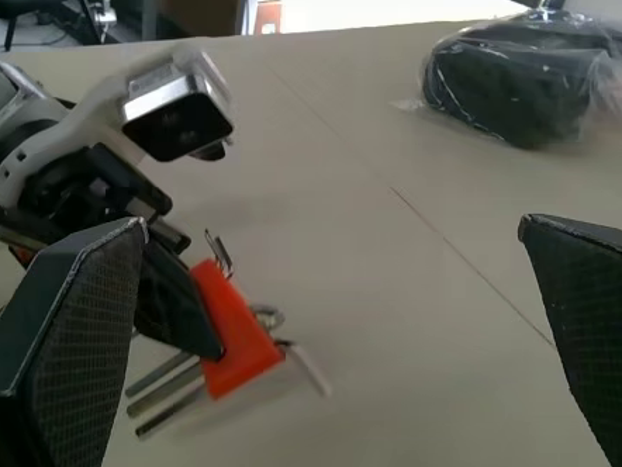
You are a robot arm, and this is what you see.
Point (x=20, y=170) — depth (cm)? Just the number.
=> 21.9
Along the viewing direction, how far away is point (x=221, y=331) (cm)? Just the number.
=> 20.5
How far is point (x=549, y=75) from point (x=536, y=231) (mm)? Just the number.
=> 475
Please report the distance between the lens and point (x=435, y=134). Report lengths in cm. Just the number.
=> 52.2
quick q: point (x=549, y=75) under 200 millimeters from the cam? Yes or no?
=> no
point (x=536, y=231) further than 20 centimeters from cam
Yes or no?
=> no
